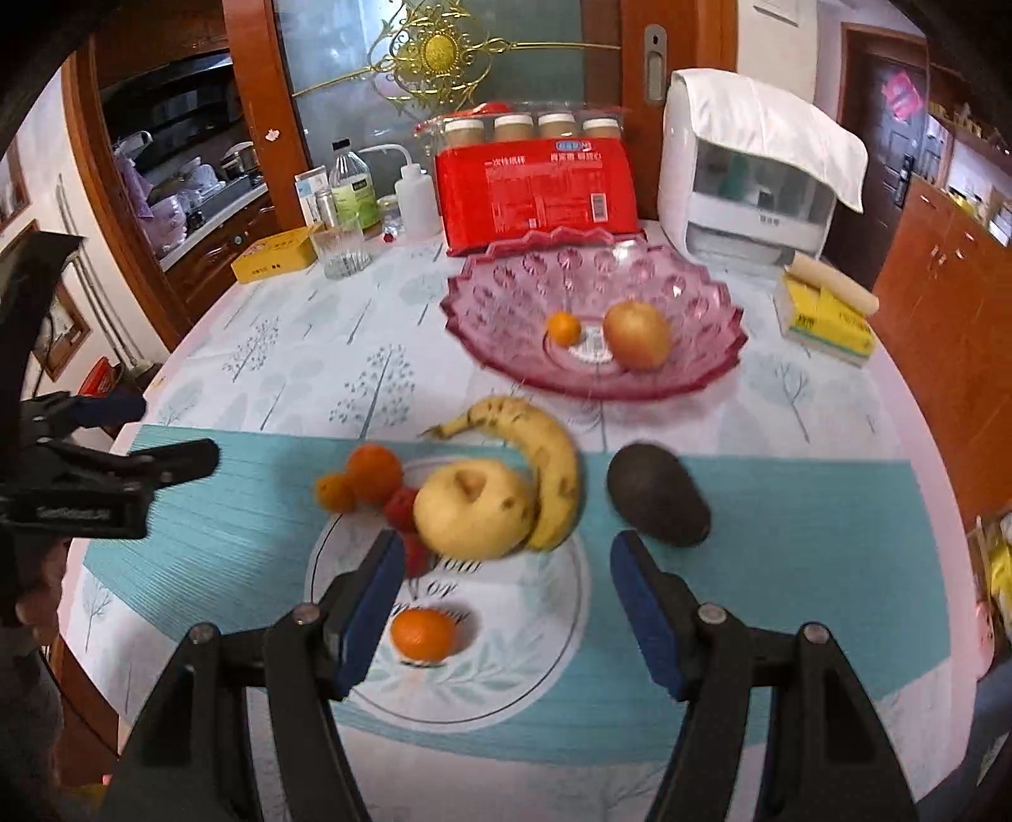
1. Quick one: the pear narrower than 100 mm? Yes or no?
Yes
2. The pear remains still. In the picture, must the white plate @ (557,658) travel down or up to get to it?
up
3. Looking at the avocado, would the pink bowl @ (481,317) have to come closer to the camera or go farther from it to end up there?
closer
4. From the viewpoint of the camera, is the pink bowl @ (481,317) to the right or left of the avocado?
left
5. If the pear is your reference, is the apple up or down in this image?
up
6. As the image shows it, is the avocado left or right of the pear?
right
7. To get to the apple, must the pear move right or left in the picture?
right
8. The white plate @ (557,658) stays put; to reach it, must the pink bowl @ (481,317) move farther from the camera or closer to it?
closer
